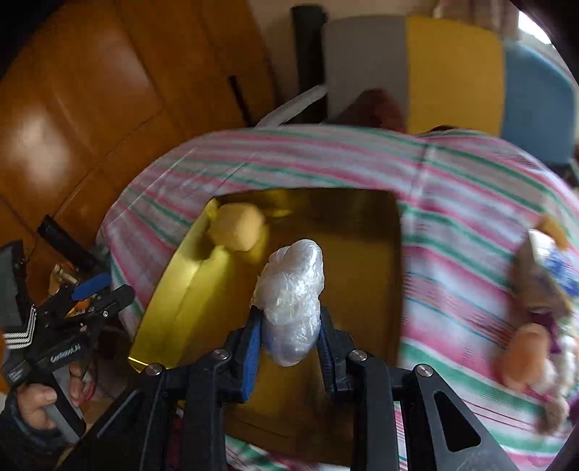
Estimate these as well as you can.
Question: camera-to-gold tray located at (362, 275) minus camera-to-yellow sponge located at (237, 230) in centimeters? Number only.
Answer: -4.7

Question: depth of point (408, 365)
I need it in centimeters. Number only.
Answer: 16.9

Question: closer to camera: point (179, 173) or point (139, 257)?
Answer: point (139, 257)

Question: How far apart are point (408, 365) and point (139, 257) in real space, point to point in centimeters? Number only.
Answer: 47.6

